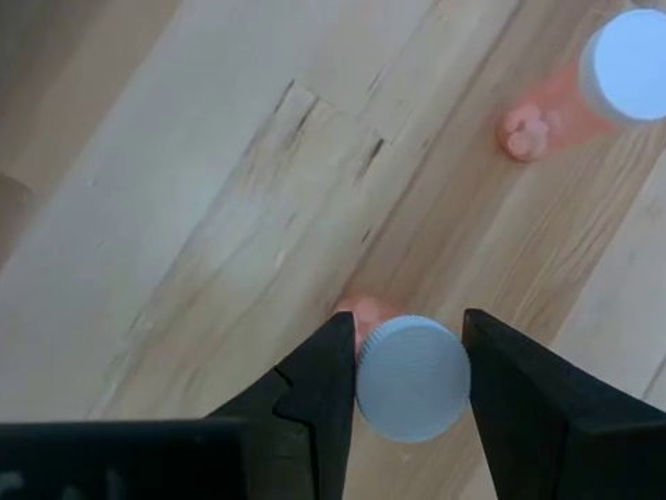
Of the two, the spot at pixel (656,435) and the spot at pixel (514,70), which is closest to the camera? Answer: spot at pixel (656,435)
How far from the camera would you say the spot at pixel (244,78) is (cm)? Digits only. Answer: 15.7
how far away is the spot at pixel (167,240) from the spot at pixel (656,435)
Answer in cm. Digits only. Answer: 14.6
Estimate, in the real 3D scene, the distance from the spot at pixel (315,172) to the spot at pixel (244,78). Answer in cm. Digits only. Answer: 4.0
